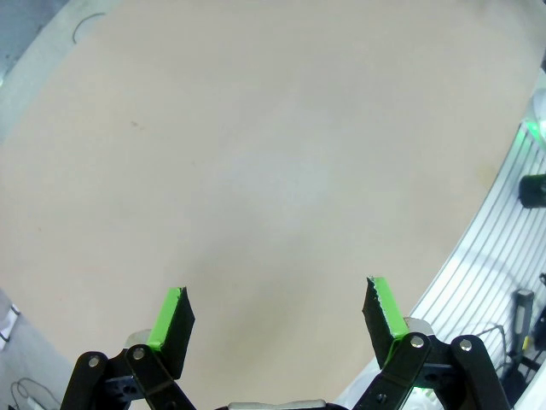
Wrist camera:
Need the closer of point (333, 133) and point (483, 312) to the camera.
Answer: Point (333, 133)
How far off is point (316, 395) from whoever took this picture?
Answer: 36.5 centimeters
Does point (328, 276) lie beyond 30 centimeters of the camera? True or false?
Answer: True
What is the distance between the camera and point (68, 37)?
Answer: 39.2 centimeters
Work out how far point (518, 71) is from the camera's viewpoint.
Answer: 40.8 centimeters
What's the camera depth reading for point (467, 180)?
Answer: 38.9 centimeters
